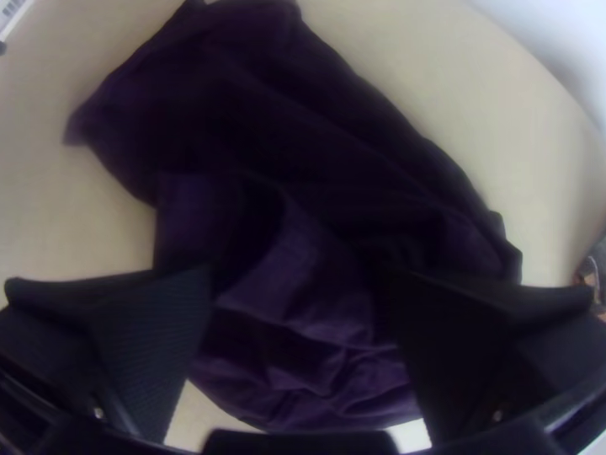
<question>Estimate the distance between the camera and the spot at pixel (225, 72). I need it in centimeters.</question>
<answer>17.0 cm</answer>
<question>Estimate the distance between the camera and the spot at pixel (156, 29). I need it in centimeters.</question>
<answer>22.1 cm</answer>
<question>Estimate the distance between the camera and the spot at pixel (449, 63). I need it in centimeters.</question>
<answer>23.1 cm</answer>
